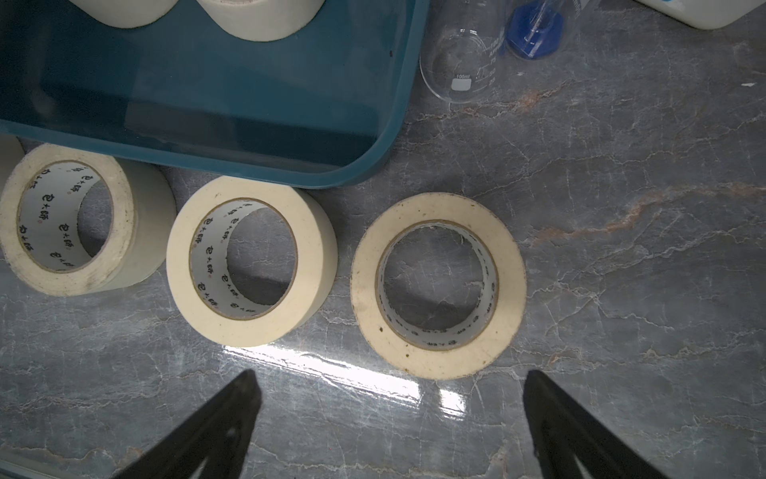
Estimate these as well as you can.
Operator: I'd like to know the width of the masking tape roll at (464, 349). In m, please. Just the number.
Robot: 0.114
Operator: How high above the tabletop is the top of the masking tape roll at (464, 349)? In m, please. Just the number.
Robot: 0.037
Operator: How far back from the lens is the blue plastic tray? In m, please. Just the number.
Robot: 0.226
